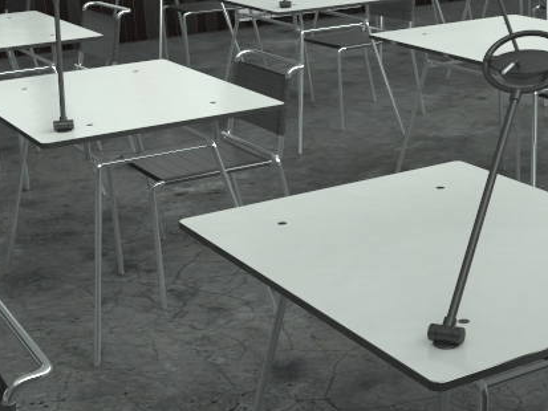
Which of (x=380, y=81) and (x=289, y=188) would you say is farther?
(x=380, y=81)

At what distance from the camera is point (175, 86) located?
362 centimetres

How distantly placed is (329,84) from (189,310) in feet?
10.6

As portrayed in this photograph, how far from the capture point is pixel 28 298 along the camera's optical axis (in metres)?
3.82

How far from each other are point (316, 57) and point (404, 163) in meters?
2.57

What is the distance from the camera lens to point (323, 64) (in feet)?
23.8

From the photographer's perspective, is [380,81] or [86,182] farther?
[380,81]

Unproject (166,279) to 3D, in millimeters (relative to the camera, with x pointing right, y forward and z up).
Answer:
(-346, 3906, -238)

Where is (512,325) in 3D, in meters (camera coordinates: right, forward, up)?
(0.37, 1.79, -0.18)

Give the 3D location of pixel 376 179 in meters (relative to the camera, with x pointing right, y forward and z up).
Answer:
(0.22, 2.56, 0.06)

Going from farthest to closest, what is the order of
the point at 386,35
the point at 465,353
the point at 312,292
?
the point at 386,35, the point at 312,292, the point at 465,353

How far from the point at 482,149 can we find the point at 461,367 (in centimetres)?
360

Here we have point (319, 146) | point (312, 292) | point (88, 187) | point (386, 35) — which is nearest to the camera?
point (312, 292)

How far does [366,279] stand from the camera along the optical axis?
6.60ft

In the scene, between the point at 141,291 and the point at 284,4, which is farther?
the point at 284,4

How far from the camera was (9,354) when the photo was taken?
3430 mm

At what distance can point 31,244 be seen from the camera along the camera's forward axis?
4319mm

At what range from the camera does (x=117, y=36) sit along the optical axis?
4982 mm

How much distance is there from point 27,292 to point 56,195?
1057 millimetres

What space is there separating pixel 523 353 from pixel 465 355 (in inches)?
3.4

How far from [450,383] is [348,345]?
66.6 inches

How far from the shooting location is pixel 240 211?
94.8 inches

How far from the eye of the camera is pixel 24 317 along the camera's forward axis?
12.1 ft
